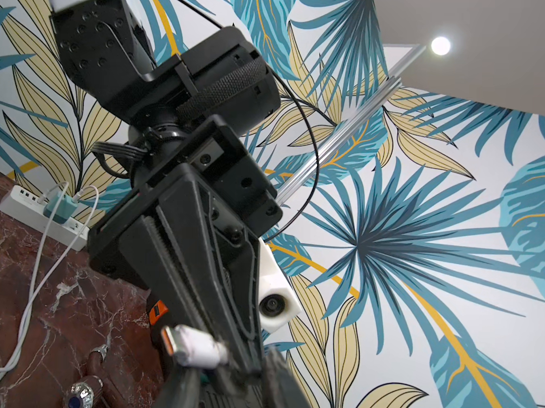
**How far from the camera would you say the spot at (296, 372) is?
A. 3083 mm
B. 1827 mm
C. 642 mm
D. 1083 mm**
C

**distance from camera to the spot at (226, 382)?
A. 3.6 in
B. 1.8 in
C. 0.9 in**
A

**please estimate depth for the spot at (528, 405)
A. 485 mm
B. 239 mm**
A

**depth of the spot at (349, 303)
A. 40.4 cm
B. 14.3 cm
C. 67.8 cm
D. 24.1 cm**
C

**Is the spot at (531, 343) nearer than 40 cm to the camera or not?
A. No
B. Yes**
A

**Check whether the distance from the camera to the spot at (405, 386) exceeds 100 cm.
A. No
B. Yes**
A

